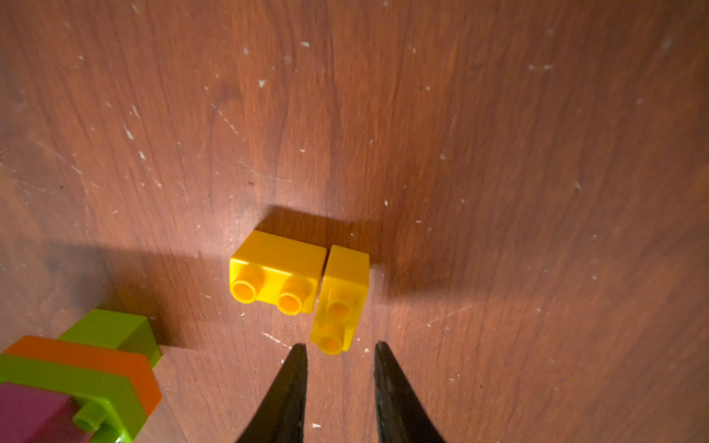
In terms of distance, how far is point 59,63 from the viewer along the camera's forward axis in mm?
83

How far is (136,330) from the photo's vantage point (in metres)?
0.12

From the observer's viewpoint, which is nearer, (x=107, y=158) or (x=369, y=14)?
(x=369, y=14)

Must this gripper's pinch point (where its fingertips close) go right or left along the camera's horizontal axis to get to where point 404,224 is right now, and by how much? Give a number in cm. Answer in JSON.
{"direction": "right", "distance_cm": 2.2}

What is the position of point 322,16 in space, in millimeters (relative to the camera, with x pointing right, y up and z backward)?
(-6, 52, -69)

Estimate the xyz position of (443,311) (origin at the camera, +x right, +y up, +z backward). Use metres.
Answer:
(0.043, -0.038, -0.107)

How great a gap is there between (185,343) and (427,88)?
0.534 ft

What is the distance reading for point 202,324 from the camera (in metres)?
0.13

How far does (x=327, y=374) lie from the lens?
13.3 centimetres

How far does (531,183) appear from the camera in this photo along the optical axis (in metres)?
0.08

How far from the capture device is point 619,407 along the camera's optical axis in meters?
0.12

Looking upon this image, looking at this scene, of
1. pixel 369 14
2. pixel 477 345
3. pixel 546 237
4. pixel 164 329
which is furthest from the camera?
pixel 164 329

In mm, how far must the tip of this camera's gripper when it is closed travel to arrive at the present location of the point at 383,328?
27

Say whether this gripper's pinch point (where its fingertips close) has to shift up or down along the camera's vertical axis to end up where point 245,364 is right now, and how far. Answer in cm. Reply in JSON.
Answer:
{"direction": "down", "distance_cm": 2.6}

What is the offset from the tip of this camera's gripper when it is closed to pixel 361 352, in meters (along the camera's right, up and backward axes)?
(0.009, -0.012, -0.028)

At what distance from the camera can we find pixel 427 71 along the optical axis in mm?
72

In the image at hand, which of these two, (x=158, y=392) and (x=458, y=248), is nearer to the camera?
(x=458, y=248)

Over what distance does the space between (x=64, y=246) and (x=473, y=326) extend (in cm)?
19.2

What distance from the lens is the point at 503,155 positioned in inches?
3.11

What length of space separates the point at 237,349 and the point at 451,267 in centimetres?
11.5

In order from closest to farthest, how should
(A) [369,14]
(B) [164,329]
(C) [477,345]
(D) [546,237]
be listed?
1. (A) [369,14]
2. (D) [546,237]
3. (C) [477,345]
4. (B) [164,329]

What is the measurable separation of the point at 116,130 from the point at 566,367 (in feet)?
0.68

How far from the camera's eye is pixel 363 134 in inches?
3.19

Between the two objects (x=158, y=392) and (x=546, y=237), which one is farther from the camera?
(x=158, y=392)

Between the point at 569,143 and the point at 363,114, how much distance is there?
6.4cm

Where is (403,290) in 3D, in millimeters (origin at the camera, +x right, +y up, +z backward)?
(26, -29, -105)
